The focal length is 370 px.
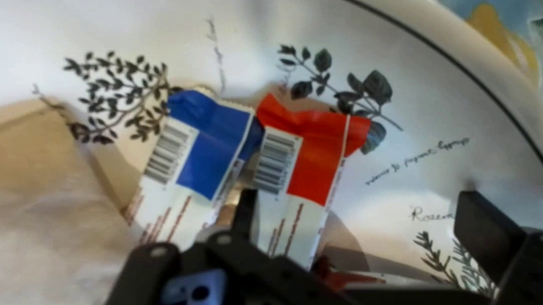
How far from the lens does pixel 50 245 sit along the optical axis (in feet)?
0.499

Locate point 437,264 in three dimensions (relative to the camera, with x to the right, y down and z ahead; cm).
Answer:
(8.1, 5.5, 17.5)

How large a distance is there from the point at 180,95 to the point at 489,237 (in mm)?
134

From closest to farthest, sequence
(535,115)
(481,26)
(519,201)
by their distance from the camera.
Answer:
(535,115) → (519,201) → (481,26)

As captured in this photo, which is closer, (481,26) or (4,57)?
(4,57)

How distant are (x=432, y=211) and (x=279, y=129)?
81 mm

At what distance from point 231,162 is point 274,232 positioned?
0.036 m

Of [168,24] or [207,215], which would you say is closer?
[168,24]

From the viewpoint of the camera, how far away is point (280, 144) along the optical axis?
16.1 cm

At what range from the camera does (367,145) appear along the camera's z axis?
165 millimetres

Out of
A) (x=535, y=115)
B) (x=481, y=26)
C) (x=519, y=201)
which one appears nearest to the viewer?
(x=535, y=115)

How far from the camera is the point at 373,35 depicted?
0.123 meters

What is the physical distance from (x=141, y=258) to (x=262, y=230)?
6.6cm

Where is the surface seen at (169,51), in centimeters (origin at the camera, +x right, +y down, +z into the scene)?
(-4.1, -4.0, 15.1)

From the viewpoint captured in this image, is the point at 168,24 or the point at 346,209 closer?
the point at 168,24

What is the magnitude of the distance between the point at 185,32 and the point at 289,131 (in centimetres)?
5.7

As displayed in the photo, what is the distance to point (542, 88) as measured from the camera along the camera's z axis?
179mm

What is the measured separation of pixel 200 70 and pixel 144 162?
0.054 meters

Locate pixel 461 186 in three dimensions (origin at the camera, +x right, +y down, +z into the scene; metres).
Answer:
(0.082, 0.015, 0.154)

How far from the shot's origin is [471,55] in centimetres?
11.2

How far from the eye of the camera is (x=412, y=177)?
16.4 centimetres

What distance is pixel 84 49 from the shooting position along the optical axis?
5.73 inches

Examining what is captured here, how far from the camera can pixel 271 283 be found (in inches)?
3.45
